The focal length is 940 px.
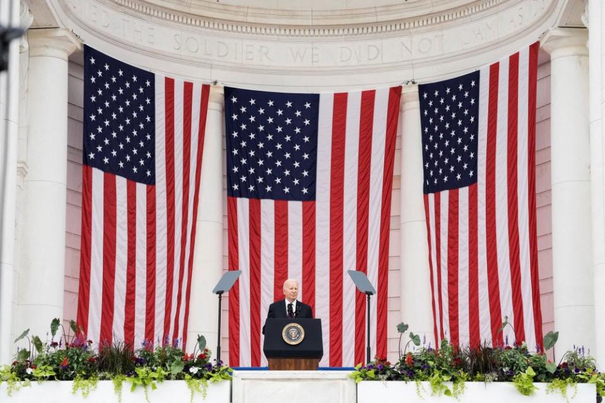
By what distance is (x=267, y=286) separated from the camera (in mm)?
22594

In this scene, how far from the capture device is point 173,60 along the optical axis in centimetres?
2341

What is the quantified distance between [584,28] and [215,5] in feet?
29.9

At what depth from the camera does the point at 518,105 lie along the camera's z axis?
2103 cm

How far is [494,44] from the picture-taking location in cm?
2245

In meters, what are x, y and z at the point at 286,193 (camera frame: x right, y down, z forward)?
(-0.40, -0.20, 23.27)

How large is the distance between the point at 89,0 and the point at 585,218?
476 inches

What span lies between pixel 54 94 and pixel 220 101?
5.07 metres

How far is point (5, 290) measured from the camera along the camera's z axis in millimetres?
15539

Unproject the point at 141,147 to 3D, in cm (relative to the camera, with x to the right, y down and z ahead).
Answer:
(-377, -127, 2208)

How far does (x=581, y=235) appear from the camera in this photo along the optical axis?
19094mm

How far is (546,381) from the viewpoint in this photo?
1340 cm

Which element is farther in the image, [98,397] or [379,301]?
[379,301]

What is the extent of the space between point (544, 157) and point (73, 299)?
445 inches

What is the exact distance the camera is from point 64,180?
19.8 meters

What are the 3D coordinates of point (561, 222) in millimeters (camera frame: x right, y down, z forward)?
(5304, 440, 19328)

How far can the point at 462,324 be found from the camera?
69.8 ft

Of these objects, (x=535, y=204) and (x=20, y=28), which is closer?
(x=20, y=28)

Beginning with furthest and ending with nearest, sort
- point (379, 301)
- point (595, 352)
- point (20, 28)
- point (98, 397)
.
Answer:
point (379, 301) > point (595, 352) > point (98, 397) > point (20, 28)

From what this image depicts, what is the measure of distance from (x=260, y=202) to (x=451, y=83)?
5.43 meters

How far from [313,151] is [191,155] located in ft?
10.0

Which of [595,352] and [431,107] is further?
[431,107]

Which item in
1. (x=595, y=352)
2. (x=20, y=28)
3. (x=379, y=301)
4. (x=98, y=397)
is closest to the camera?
(x=20, y=28)
